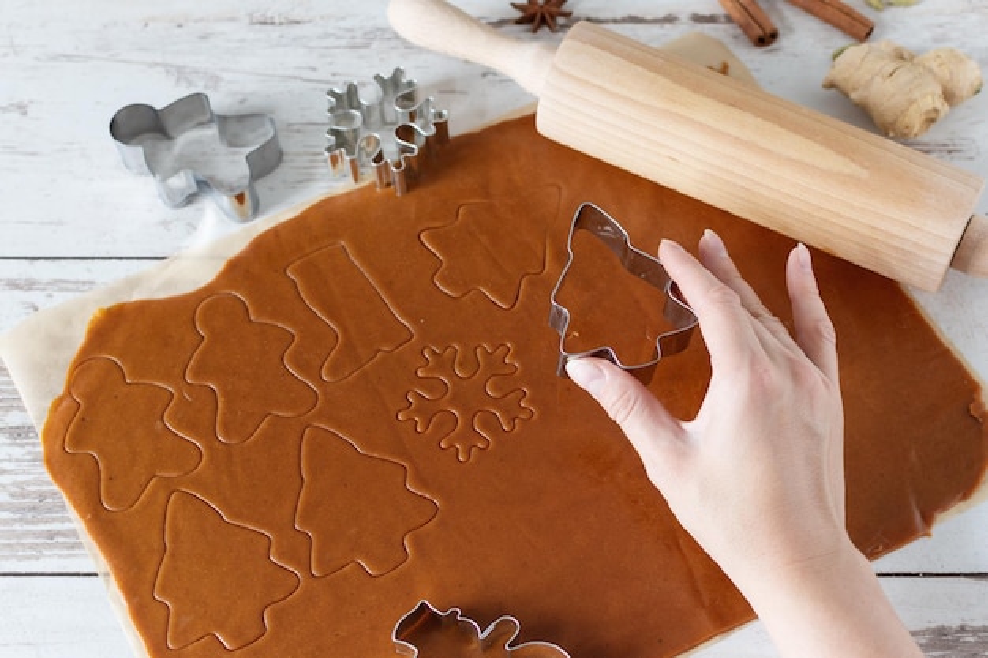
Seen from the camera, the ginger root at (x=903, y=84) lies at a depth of 73.6 cm.
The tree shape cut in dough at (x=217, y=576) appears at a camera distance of 63.9 cm.
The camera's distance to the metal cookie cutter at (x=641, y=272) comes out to 69.9 cm.
